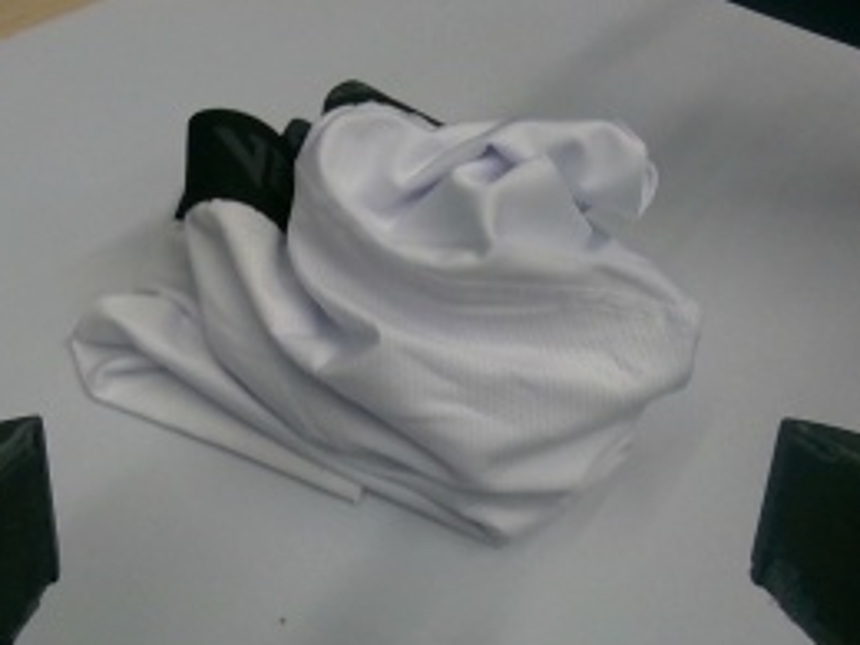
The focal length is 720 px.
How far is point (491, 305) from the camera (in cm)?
21.3
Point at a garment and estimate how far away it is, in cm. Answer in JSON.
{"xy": [434, 329], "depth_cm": 21.6}
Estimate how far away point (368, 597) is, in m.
0.220
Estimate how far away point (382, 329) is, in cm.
20.9
